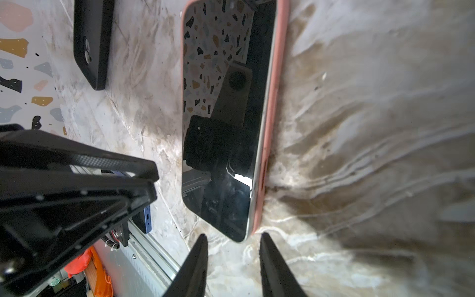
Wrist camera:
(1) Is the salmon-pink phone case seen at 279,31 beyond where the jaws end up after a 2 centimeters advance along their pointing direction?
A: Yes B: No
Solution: A
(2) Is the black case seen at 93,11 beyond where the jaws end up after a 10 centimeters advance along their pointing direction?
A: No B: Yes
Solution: B
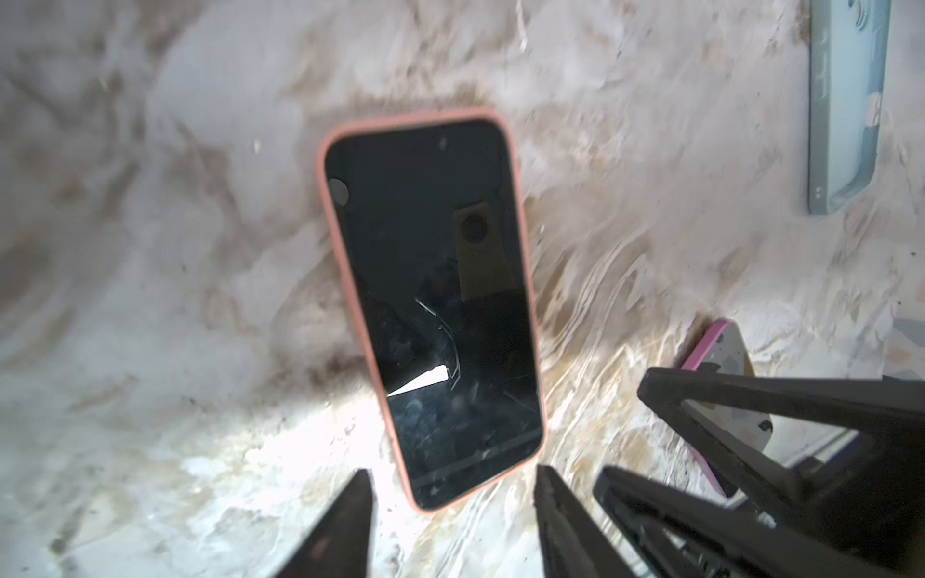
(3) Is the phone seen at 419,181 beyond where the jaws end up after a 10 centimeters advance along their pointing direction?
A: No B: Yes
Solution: A
